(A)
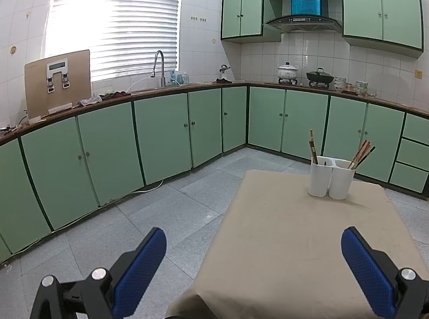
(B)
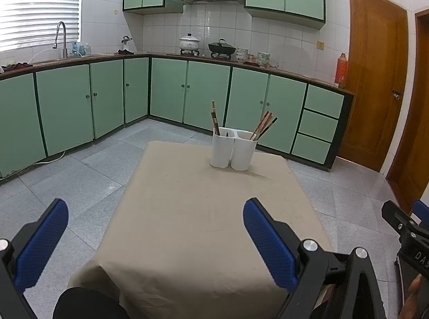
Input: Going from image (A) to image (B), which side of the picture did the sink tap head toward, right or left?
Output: left
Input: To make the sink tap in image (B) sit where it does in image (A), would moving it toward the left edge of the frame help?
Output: no
